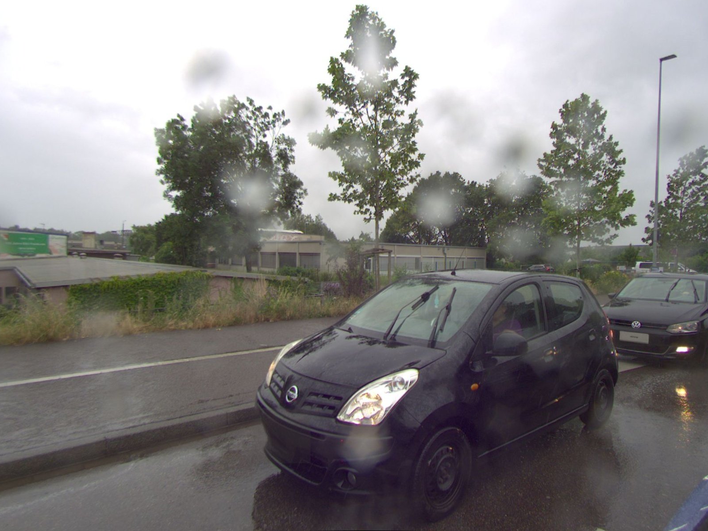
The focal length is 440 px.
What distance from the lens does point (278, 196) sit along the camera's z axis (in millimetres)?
36540

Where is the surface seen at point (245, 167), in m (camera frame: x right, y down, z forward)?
(-8.68, -7.58, 35.44)

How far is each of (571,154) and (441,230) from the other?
194 ft

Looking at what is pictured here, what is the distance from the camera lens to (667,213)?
1083 inches

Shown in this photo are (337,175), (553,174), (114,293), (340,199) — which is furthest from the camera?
(553,174)

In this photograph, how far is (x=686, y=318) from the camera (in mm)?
6382

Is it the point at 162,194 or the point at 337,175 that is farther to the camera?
the point at 162,194

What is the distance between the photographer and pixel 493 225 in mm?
62377

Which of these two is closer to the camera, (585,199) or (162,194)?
(585,199)

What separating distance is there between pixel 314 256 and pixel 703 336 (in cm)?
4331

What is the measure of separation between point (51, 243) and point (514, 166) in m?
60.4

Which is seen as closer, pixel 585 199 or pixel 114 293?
pixel 114 293

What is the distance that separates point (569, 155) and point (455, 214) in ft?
188

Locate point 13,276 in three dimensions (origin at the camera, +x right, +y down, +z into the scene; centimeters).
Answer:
(-2364, 73, 3119)

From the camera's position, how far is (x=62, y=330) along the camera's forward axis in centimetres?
701

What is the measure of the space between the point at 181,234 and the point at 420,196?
47876 millimetres

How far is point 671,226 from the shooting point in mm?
26469

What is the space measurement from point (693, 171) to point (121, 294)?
31.6 meters

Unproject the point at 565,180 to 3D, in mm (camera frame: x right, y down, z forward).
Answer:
(9781, -3795, 20023)

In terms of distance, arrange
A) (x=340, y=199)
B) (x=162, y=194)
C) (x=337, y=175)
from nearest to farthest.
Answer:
(x=340, y=199) < (x=337, y=175) < (x=162, y=194)

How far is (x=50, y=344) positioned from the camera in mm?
6509

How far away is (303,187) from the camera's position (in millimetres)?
37816

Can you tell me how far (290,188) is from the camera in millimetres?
36802
